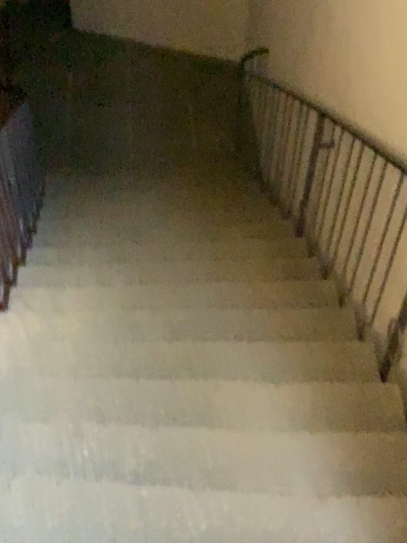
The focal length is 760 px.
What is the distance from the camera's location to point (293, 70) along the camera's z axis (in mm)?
5047

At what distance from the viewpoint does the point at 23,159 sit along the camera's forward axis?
13.4 ft

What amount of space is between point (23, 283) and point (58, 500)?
6.18 feet

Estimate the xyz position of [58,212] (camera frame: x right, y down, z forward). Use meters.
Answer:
(-0.94, -0.38, 4.96)

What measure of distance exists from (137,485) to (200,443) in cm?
32

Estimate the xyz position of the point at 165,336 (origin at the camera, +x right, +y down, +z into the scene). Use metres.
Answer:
(-0.17, 0.28, 3.29)

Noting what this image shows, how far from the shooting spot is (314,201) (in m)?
4.31

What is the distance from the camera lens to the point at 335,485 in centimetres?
228

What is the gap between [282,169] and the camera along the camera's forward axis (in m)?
4.98

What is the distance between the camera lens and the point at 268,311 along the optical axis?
11.7 ft

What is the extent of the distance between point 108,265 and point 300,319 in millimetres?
1170

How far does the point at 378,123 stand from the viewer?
11.0ft

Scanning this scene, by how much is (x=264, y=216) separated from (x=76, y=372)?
2306mm

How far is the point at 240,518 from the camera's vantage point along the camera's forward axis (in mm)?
2109

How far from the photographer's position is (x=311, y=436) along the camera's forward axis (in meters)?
2.54

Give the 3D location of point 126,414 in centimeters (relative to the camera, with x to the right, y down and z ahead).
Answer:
(-27, 50, 265)
